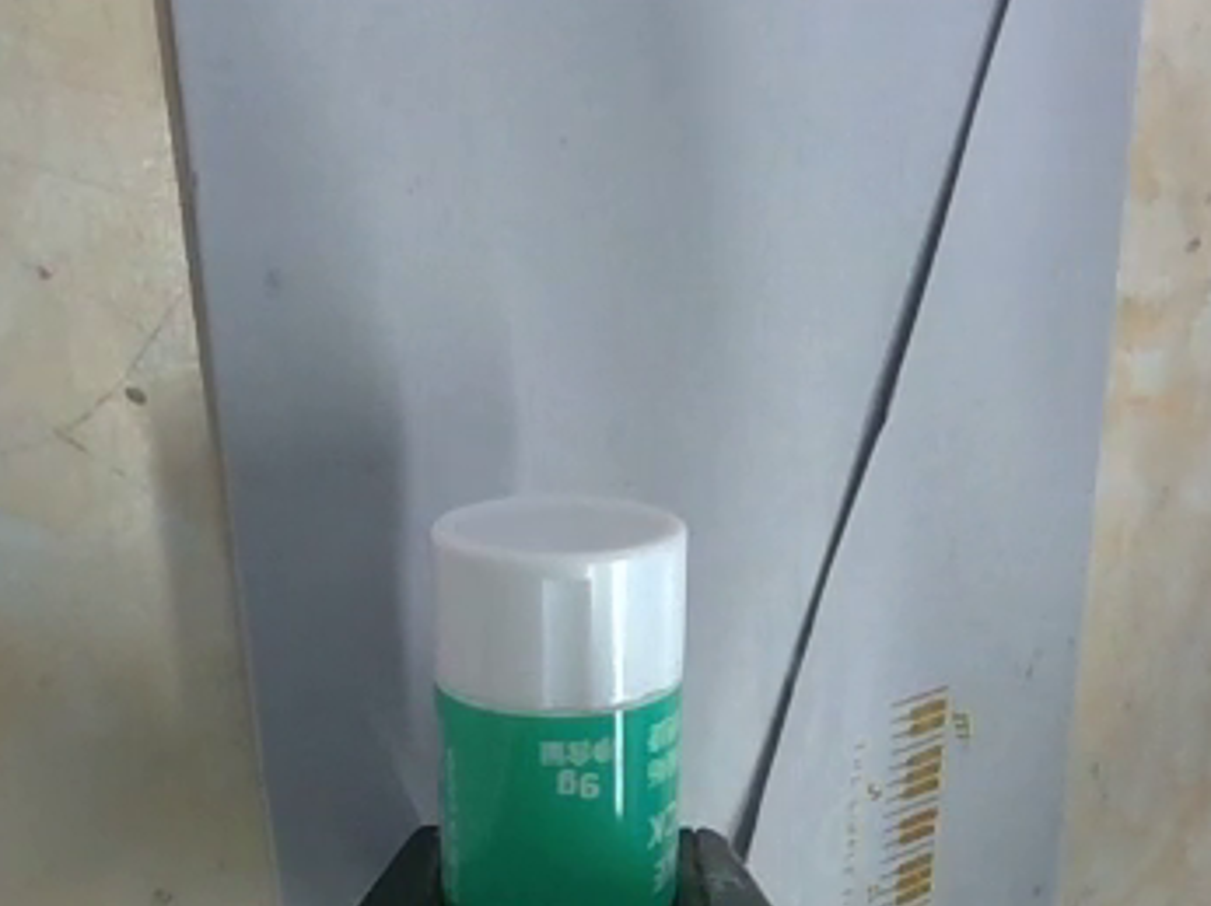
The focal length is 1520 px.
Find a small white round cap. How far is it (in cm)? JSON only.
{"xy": [558, 561], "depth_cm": 10.7}
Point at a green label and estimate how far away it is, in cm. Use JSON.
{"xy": [558, 781], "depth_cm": 11.2}
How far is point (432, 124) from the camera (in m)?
0.130
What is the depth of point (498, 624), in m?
0.109
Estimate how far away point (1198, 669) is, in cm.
21.8
